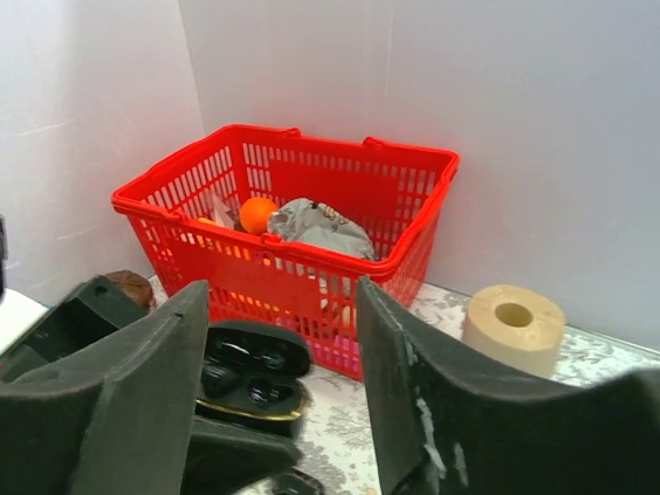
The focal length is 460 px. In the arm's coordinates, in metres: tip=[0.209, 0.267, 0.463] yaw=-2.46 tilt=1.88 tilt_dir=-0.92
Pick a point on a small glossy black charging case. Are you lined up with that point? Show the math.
Small glossy black charging case: pixel (253, 390)
Spot straight below the gripper: (301, 421)
Error right in the image ≈ -0.021 m
Error up in the image ≈ 0.013 m
Image right, in the arm's axes = (cos(yaw), sin(yaw)) = (cos(-2.46), sin(-2.46)) = (-0.777, -0.630)
Image up, in the arm's axes = (-sin(yaw), cos(yaw)) = (0.630, -0.777)
Move = error right × image right + error up × image up = -0.021 × (-0.777, -0.630) + 0.013 × (0.630, -0.777) = (0.025, 0.003) m
New position = tip + move = (0.209, 0.267) + (0.025, 0.003) = (0.234, 0.270) m
Length of the move = √(0.025² + 0.003²) = 0.025 m
Lined up (within 0.02 m)? 0.025 ≥ 0.02, so no
